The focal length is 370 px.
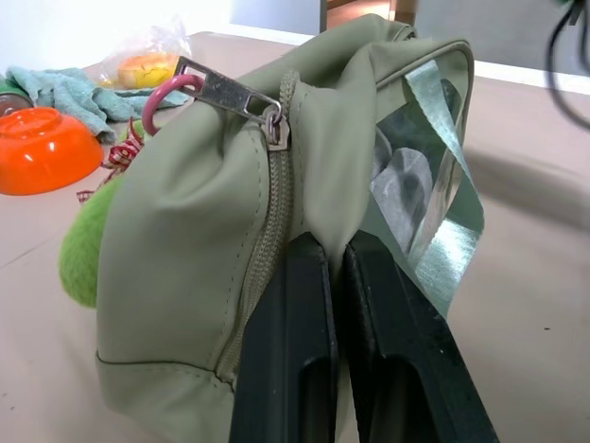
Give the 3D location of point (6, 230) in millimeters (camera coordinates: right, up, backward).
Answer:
(-241, -8, -308)

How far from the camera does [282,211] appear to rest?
0.319ft

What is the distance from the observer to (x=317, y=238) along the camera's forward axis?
0.087m

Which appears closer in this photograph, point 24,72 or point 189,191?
point 189,191

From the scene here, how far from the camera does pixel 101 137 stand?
0.421 m

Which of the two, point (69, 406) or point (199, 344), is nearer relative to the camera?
point (199, 344)

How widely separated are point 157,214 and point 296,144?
0.039 meters

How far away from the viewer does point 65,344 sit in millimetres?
221

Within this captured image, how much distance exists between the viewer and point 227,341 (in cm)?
10.5

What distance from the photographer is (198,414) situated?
0.109 m

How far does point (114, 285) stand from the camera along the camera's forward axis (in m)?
0.096

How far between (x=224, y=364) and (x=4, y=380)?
0.575 ft

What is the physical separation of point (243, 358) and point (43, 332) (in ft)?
0.743

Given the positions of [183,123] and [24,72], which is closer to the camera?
[183,123]

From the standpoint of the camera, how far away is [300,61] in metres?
0.129

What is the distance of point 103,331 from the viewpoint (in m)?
0.102

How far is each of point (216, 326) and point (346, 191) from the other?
52 mm

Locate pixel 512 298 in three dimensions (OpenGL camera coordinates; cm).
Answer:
(13.1, -4.6, -22.2)

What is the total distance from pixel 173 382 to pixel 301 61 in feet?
0.367

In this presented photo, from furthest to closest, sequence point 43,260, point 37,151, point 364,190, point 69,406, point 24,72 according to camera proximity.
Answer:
point 24,72
point 37,151
point 43,260
point 69,406
point 364,190

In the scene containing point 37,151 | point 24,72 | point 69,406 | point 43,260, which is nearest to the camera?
point 69,406

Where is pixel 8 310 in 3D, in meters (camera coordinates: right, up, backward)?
(-0.188, -0.059, -0.242)
